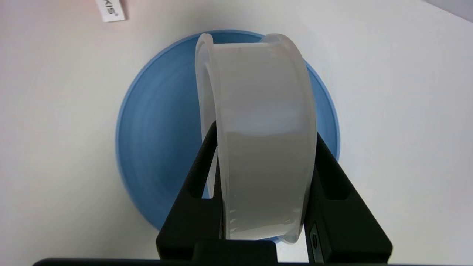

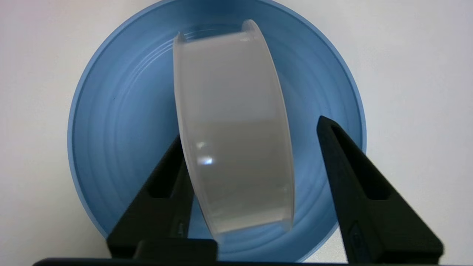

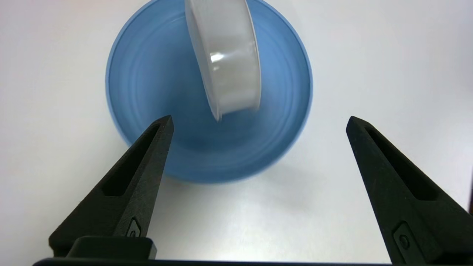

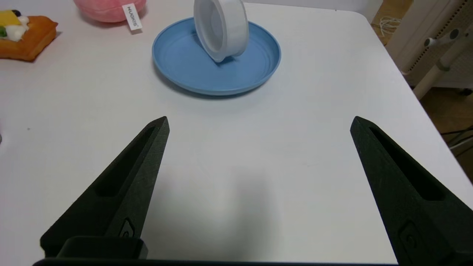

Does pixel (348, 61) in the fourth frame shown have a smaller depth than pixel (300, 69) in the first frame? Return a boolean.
false
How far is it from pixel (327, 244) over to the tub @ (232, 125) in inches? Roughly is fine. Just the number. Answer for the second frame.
6
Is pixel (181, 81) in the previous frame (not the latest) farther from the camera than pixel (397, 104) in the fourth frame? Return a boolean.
false
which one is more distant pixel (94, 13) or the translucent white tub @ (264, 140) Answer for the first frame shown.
pixel (94, 13)
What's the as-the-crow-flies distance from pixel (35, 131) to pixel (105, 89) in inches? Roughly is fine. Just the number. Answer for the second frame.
3
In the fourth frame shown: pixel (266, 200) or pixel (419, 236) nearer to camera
pixel (419, 236)
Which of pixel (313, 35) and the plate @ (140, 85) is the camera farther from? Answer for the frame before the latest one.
pixel (313, 35)
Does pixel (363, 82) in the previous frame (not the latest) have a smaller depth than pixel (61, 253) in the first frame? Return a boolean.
false
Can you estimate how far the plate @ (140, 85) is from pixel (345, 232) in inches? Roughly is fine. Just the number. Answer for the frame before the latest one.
11
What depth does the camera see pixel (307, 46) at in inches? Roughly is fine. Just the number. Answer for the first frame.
10
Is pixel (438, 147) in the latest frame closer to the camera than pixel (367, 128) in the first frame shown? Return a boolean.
false
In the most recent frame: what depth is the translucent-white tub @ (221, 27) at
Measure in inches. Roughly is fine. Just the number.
13
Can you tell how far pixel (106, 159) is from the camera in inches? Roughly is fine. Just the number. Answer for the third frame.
10
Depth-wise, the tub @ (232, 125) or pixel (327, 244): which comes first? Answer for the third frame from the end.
tub @ (232, 125)
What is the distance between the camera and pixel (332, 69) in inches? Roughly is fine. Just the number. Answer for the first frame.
10
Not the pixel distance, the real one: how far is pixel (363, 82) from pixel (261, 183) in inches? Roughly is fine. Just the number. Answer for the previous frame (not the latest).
7
